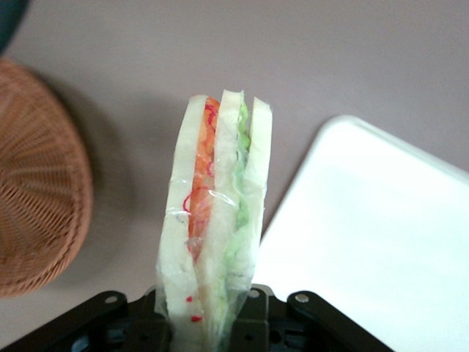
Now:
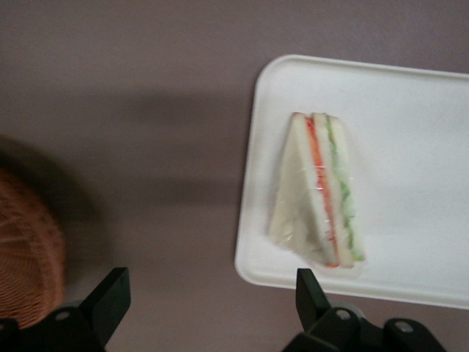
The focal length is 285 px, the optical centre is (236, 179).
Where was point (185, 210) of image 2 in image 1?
hidden
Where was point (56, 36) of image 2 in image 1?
[174, 30]
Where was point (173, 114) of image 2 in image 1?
hidden
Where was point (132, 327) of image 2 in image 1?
hidden
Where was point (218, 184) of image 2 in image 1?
hidden
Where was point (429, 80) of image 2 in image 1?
[449, 177]
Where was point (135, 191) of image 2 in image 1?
hidden
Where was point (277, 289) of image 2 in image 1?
hidden
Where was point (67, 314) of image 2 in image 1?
on the gripper
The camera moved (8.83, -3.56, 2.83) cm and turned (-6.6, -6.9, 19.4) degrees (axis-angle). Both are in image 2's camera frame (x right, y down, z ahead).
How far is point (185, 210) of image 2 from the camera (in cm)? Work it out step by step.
Same point in image 1: hidden, so can't triangulate
Estimated depth ≈ 34.2 cm
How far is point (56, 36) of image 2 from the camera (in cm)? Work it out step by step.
Same point in image 1: (174, 30)
Lens distortion: small
Without the rotation = (174, 30) rotated by (6.6, 6.9, -19.4) degrees = (153, 16)
Parallax in x = 153 - 56 = 97 px
Pixels from centre = 153 - 236 = -83 px
Depth = (focal length · move right - pixels from centre · move ahead) / parallax = (285 · 8.83 - (-83) · 2.83) / 97 = (2516.55 - (-234.89)) / 97 = 2751.44 / 97 = 28.4 cm
